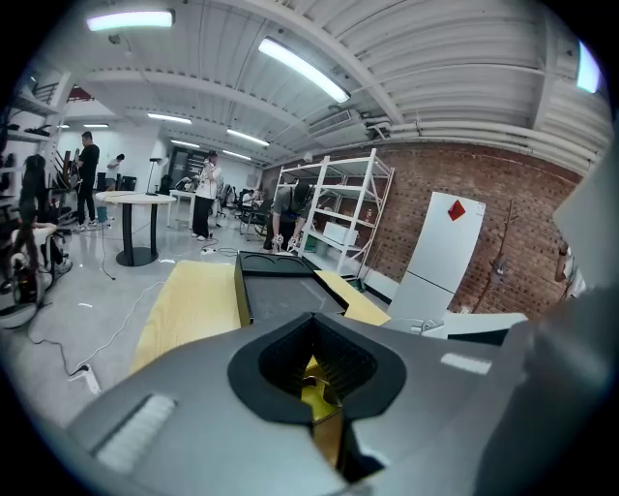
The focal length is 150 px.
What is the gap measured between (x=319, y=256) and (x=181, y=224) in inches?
348.17

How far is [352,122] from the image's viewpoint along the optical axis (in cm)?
558.2

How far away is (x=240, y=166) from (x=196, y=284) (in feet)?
54.517

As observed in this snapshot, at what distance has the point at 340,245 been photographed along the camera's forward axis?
18.812ft

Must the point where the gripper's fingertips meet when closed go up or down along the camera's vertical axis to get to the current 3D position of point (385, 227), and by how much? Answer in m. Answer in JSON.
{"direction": "up", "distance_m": 0.871}

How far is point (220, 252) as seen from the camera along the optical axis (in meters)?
5.712

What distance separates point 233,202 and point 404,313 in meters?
15.543

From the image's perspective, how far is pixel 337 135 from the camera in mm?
6767

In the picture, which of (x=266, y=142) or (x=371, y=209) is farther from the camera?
(x=266, y=142)

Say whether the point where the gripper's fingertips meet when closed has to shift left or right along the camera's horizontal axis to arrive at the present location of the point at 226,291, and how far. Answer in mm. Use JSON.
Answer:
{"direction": "left", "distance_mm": 617}

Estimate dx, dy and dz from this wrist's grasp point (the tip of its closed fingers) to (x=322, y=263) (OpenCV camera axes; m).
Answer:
(0.294, 0.806, 6.970)

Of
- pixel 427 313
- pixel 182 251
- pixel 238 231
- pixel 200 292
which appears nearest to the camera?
pixel 200 292

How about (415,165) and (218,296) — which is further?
(415,165)

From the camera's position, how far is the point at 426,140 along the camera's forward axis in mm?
4428

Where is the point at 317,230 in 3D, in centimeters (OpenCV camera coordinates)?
(7.9, -93.6, 872.5)

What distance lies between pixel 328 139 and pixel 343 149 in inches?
46.44

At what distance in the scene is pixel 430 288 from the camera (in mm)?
3289

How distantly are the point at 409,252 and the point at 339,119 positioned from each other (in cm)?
681.8

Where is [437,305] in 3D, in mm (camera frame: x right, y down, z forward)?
(3257, 1619, 3081)

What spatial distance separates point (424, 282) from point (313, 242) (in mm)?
5844

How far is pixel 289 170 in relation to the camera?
925.7cm

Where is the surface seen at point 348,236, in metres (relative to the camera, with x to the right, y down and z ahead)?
(1.231, -0.332, 5.466)

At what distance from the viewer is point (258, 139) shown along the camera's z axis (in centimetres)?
922.3

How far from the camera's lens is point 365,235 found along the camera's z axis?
265.11 inches

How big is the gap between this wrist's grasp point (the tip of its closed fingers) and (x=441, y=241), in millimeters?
4469

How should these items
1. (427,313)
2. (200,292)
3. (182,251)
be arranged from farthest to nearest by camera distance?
(182,251) > (427,313) > (200,292)

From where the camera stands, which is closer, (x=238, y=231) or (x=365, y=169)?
(x=365, y=169)
